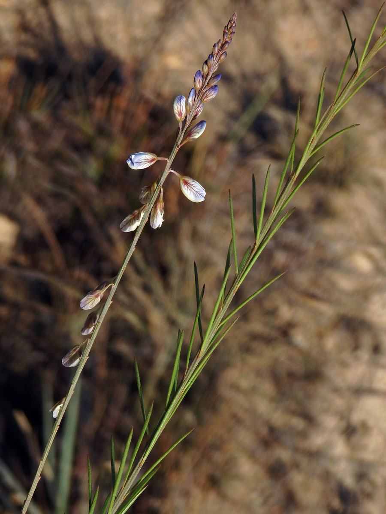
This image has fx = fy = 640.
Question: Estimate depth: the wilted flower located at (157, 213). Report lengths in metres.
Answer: The wilted flower located at (157, 213) sits about 0.125 metres away.

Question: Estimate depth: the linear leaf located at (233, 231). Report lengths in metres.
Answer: The linear leaf located at (233, 231) sits about 0.115 metres away.

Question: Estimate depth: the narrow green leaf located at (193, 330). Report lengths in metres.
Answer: The narrow green leaf located at (193, 330) sits about 0.128 metres away.

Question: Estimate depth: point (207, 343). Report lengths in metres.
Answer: Point (207, 343) sits about 0.119 metres away.

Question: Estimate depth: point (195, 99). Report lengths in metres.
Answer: Point (195, 99) sits about 0.117 metres away.

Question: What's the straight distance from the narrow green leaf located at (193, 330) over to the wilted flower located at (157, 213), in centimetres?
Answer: The distance is about 2.5 centimetres.

